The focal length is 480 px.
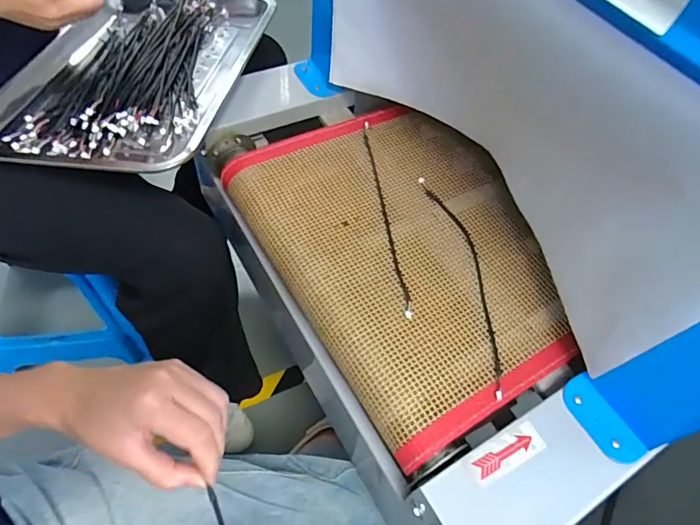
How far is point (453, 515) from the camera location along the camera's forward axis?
365 mm

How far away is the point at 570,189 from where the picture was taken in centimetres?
41.9

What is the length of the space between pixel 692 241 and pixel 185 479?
0.365 meters

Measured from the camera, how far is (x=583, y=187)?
40.5cm

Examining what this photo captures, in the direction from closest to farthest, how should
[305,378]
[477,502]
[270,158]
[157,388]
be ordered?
[157,388] < [477,502] < [270,158] < [305,378]

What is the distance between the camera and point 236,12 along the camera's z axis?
0.738m

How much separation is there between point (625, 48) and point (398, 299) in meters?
0.283

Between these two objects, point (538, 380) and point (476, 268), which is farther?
point (476, 268)

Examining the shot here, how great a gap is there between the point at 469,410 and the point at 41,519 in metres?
0.361

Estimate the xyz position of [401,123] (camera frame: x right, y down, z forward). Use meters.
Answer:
(0.069, -0.186, 0.637)

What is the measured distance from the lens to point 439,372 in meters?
0.444

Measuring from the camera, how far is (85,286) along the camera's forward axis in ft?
2.601

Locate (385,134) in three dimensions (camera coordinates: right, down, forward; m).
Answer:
(0.047, -0.167, 0.623)

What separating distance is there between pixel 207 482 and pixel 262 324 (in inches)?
27.30

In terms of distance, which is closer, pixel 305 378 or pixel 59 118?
pixel 59 118

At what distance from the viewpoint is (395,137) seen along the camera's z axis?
2.036 ft

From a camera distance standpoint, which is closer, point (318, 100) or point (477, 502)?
point (477, 502)

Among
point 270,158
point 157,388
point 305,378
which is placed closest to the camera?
point 157,388

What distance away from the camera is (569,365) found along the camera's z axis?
46.6 cm

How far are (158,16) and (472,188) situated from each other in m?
0.520

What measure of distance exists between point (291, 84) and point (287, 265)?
10.97 inches

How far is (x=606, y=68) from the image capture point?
0.316 metres

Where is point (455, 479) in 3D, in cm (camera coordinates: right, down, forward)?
(8.5, 17.3, 38.0)
